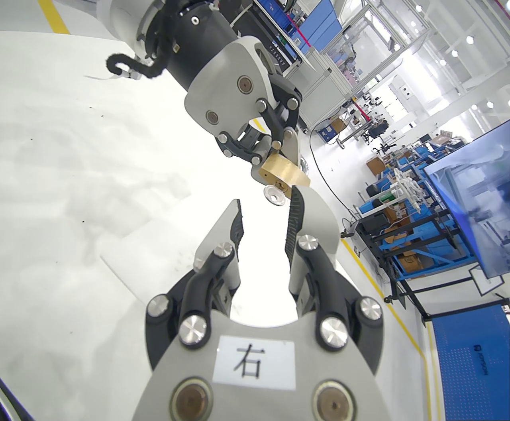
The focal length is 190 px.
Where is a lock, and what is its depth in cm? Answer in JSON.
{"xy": [284, 172], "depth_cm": 15.8}
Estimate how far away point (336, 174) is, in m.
3.314
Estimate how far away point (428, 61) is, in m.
4.810
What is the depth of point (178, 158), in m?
0.376
